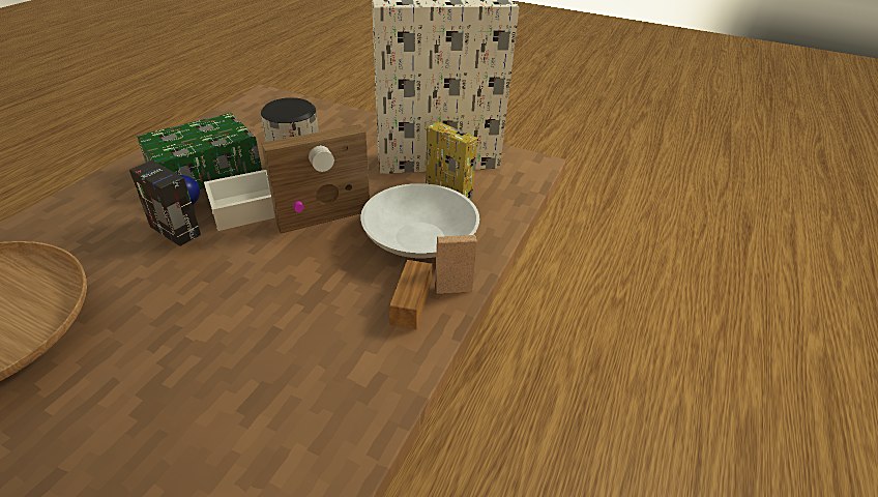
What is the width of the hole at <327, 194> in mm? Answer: 30
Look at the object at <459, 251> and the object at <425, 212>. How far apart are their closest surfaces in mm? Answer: 19
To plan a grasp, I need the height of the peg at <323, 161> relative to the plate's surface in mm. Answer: 16
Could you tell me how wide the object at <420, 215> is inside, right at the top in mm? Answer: 141
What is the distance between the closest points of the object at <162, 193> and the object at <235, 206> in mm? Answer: 21
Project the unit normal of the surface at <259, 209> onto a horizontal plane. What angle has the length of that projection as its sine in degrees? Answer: 90
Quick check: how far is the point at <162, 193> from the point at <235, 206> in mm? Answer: 91
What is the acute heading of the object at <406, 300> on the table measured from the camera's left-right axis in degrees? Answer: 79
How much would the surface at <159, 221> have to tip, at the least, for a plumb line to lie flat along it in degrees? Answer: 0
